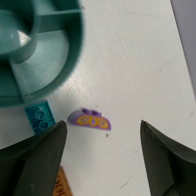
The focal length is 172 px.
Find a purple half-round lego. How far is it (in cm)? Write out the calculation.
Position in the image: (89, 120)
Edge pixels: (69, 115), (110, 122)
Span in pixels = √((110 - 69)² + (122 - 115)²) = 42 px
Actual span ≈ 7.1 cm
Distance from the camera = focal length × actual span / span in pixels = 172 × 7.1 / 42 = 29.1 cm
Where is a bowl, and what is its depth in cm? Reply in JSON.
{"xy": [64, 76], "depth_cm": 17.2}
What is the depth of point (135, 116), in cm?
32.3
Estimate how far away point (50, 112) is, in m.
0.239
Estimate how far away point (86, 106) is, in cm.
28.0
